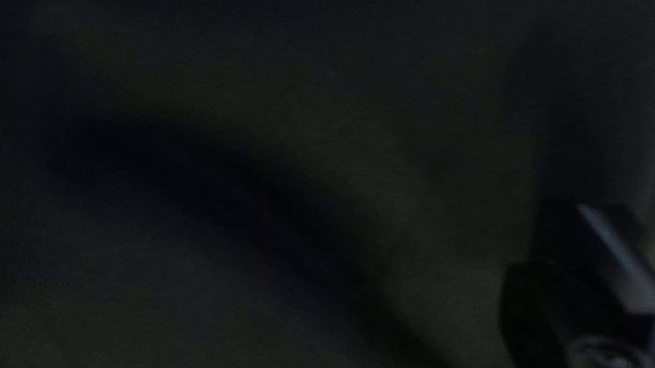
what depth is the dark cloth at x=121, y=287 at
A rough figure will do. Tell me briefly.
172 millimeters or so.

The spot at x=56, y=350 — depth? A rough figure will do. Answer in a sentence.
The camera is 178 millimeters from the spot at x=56, y=350.

Of the spot at x=552, y=206 and the spot at x=410, y=237, which lies nearer to the camera? Tell me briefly.
Closer: the spot at x=552, y=206

What is the depth value of the spot at x=206, y=291? A rough figure will do. Tell me briefly.
Approximately 172 millimeters.

How far do you reckon the spot at x=56, y=350 is from the dark cloth at x=121, y=287? A rough figure will do. Tell me briefly.
~24 millimeters

I'd like the distance from the camera to the spot at x=452, y=24. A rough figure will do. Answer in a sentence.
It's 158 millimeters away.

i need the depth for the spot at x=301, y=198
A rough figure will do. Answer in a sentence.
The depth is 170 millimeters.

What is the distance between the camera and the spot at x=135, y=7? A rough figure will do. Tell me briefly.
Around 158 millimeters.

